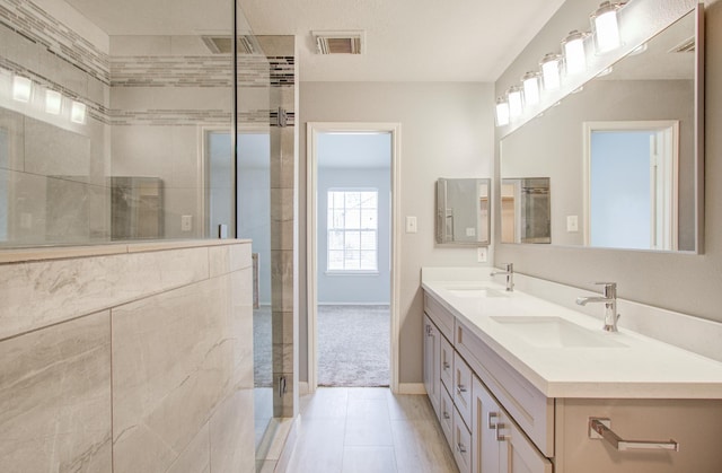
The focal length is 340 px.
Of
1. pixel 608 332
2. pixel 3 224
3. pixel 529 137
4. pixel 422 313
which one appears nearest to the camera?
pixel 3 224

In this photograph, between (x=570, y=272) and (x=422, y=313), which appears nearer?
(x=570, y=272)

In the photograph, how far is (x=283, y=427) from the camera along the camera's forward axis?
6.66 ft

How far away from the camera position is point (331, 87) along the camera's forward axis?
2.57 m

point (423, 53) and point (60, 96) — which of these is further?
point (423, 53)

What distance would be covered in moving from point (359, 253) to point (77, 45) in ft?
17.8

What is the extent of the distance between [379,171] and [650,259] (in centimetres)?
501

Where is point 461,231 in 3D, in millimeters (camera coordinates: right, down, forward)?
(760, -34, 2568)

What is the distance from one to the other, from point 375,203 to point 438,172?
349 cm

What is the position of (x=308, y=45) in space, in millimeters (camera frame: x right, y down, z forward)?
(-324, -1179, 2111)

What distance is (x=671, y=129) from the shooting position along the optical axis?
43.6 inches

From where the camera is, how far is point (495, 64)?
2342mm

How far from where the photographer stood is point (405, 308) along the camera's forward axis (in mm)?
2600

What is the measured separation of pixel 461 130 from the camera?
2.60m

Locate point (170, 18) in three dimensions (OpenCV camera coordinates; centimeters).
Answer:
(-59, -67, 105)

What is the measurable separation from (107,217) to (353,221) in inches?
211

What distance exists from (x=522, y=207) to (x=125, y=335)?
217cm

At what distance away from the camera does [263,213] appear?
6.24ft

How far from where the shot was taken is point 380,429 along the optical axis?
2123 millimetres

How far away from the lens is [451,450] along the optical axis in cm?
183

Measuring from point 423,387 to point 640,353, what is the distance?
1795 mm

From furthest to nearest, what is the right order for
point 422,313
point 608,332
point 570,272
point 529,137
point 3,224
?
point 422,313
point 529,137
point 570,272
point 608,332
point 3,224

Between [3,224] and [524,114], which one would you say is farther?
[524,114]
